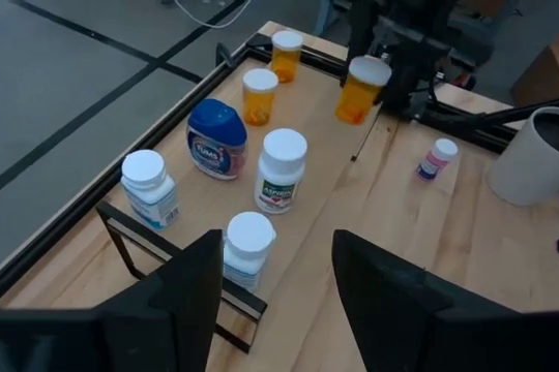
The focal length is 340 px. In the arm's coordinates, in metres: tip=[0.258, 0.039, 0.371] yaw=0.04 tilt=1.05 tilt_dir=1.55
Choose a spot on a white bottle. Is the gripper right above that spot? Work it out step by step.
White bottle: pixel (282, 163)
Spot straight below the gripper: below the image
Offset right in the image ≈ 0.034 m
Offset up in the image ≈ 0.169 m
Image right, in the arm's axes = (cos(yaw), sin(yaw)) = (cos(0.04), sin(0.04)) = (0.999, 0.040)
Image up, in the arm's axes = (-sin(yaw), cos(yaw)) = (-0.040, 0.999)
Move = offset right * image right + offset up * image up = 0.034 * (0.999, 0.040) + 0.169 * (-0.040, 0.999) = (0.027, 0.170) m
Goal = tip + move = (0.258, 0.039) + (0.027, 0.170) = (0.285, 0.209) m
Length of the move = sqrt(0.027^2 + 0.170^2) = 0.172 m
Lined up (within 0.02 m)? 0.172 >= 0.02, so no
